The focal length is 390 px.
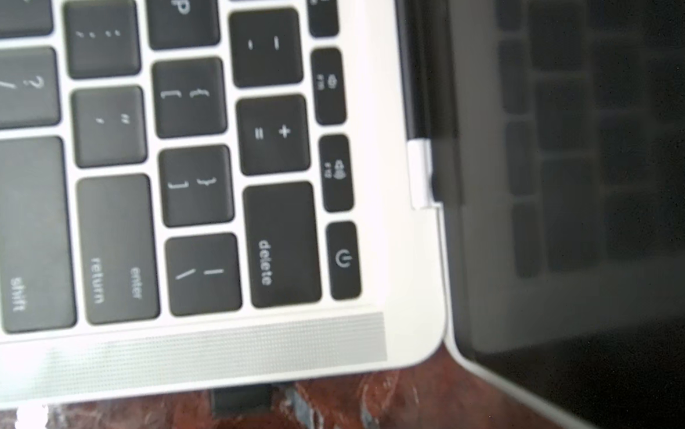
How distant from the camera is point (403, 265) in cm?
9.4

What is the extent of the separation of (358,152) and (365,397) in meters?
0.06

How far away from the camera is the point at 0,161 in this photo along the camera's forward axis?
7.9cm

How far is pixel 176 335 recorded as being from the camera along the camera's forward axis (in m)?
0.08

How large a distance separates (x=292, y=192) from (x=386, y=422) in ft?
0.20

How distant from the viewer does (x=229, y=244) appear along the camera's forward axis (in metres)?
0.09

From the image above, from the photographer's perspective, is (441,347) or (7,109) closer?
(7,109)

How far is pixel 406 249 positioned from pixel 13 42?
100mm

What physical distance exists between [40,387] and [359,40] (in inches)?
4.08

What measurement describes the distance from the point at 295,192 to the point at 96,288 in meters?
0.05

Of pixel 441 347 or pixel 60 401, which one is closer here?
pixel 60 401

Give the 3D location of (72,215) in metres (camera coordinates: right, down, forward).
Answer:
(-0.061, 0.000, 0.081)

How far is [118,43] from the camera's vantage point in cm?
8.5

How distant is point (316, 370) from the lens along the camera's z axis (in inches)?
3.50

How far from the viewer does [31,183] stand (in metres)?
0.08

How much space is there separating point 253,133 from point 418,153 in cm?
3.9

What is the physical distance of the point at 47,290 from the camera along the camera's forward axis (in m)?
0.08

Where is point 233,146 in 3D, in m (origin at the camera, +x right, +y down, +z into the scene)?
(-0.026, -0.015, 0.089)

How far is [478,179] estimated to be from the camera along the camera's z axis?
85 millimetres

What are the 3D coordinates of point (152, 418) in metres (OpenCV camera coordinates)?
(-0.048, 0.048, 0.091)

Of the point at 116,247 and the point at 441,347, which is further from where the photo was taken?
the point at 441,347
